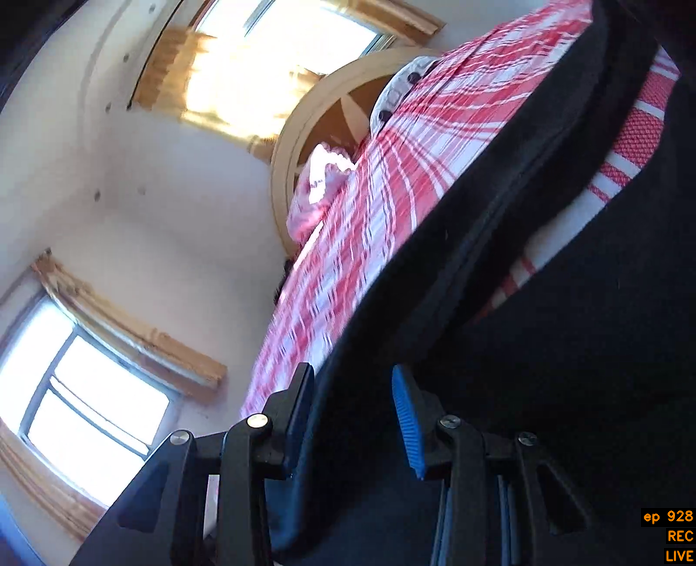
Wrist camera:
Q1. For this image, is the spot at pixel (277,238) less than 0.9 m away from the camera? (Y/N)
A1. N

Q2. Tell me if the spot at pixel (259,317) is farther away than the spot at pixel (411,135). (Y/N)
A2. Y

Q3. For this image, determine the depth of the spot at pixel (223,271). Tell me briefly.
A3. Approximately 2.22 m.

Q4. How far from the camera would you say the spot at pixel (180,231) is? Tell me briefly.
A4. Estimated at 2.03 m.

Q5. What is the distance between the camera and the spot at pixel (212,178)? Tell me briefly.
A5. Roughly 1.75 m.

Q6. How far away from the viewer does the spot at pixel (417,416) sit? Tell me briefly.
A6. Roughly 0.08 m from the viewpoint.

